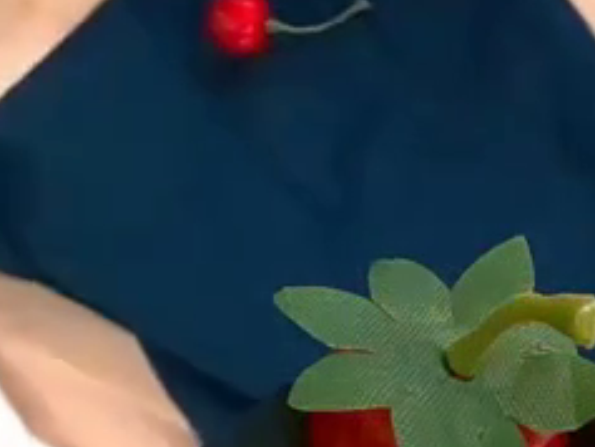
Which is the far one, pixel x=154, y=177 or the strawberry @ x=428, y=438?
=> Pixel x=154, y=177.
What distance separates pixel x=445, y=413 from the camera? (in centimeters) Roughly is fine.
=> 9 centimeters from the camera.
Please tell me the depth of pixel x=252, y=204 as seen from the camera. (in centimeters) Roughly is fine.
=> Its depth is about 29 centimeters.
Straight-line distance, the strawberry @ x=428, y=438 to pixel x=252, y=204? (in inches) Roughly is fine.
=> I'd say 8 inches.
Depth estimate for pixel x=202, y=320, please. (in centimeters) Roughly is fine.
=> It's 28 centimeters away.
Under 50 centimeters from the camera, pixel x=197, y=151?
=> yes
